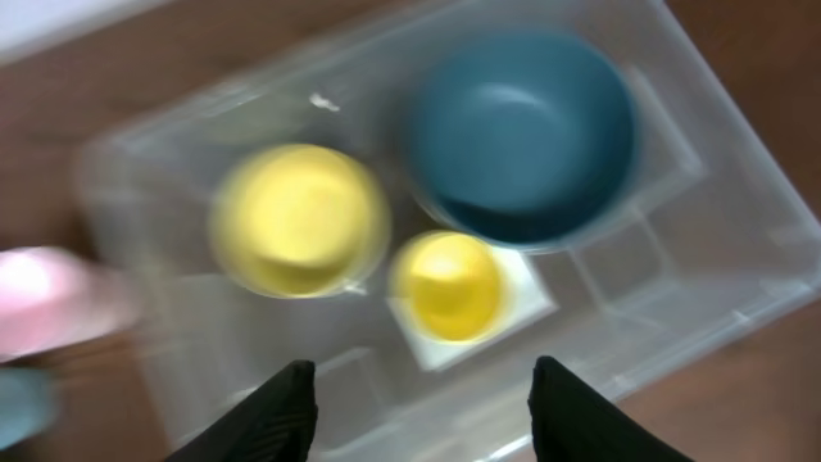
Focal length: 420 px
how far till the fingertips are even with the blue bowl at (522, 134)
[millimeters]
Approx. 283 millimeters

In which direction and by how much should the end effector translate sideways to align with the yellow bowl at (449, 280) in millimeters?
Right by 25 millimeters

Forward distance along the gripper's axis, fingertips to the yellow bowl at (449, 280) in millimeters?
Approx. 174 millimeters

